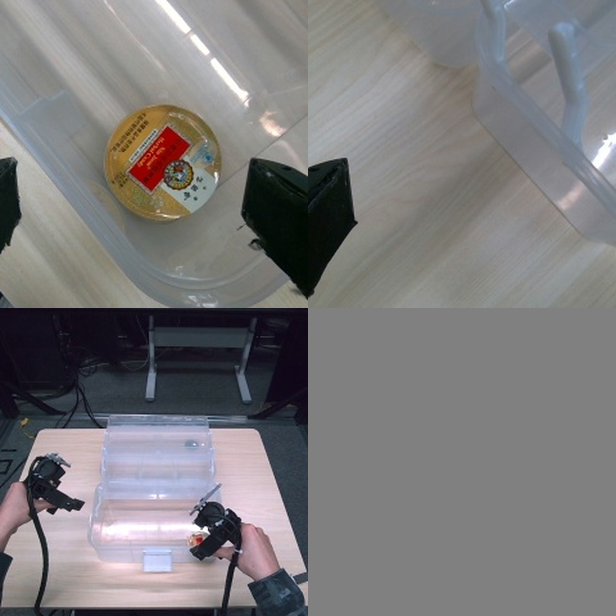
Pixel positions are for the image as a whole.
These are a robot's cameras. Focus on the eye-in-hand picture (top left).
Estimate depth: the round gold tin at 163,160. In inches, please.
6.9

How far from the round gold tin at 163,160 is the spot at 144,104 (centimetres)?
4.8

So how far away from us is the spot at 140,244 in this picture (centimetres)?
20.0

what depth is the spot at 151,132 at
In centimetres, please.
17.4

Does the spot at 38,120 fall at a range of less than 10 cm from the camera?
no

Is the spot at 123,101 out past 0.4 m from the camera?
no

